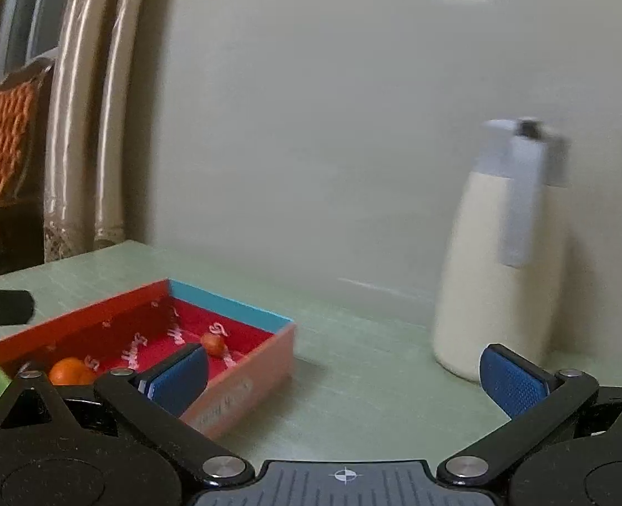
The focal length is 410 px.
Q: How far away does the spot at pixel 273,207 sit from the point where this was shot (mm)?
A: About 657mm.
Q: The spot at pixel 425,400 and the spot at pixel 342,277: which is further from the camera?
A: The spot at pixel 342,277.
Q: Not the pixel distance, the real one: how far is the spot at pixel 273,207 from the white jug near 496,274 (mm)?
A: About 390mm.
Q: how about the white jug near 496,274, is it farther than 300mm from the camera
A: Yes.
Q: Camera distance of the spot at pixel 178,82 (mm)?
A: About 719mm.
